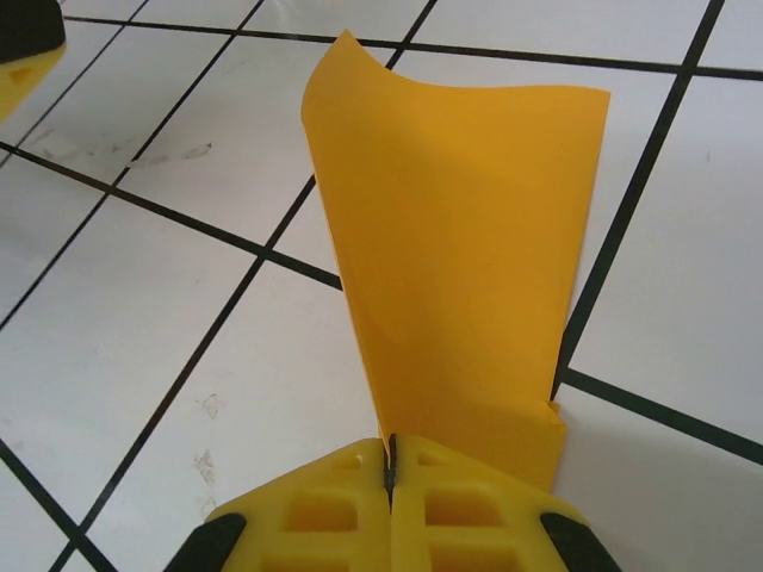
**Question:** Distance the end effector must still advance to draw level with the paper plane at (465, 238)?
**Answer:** Around 5.9cm

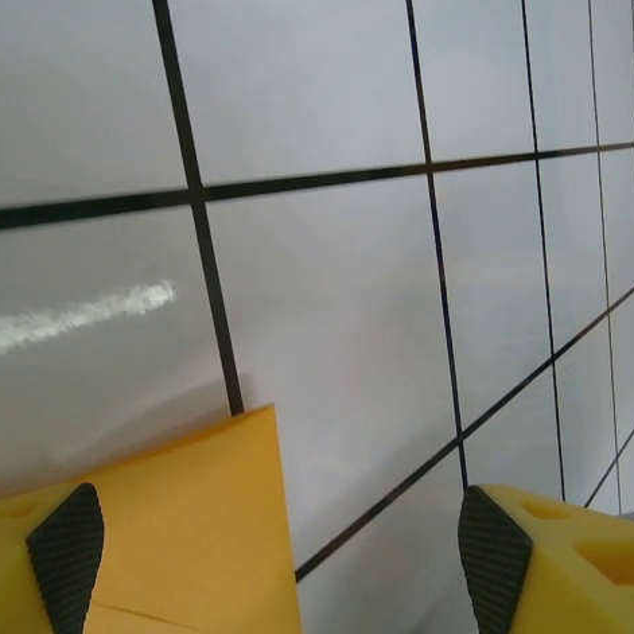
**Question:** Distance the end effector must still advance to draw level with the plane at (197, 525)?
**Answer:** Around 1.4cm

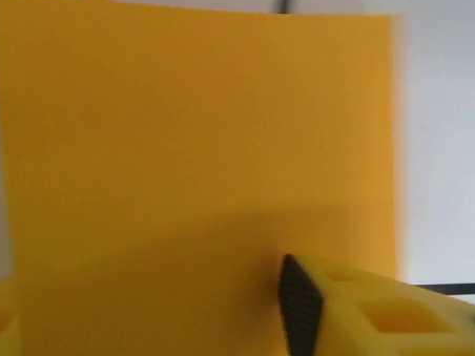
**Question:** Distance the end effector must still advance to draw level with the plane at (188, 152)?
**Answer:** Around 1.6cm

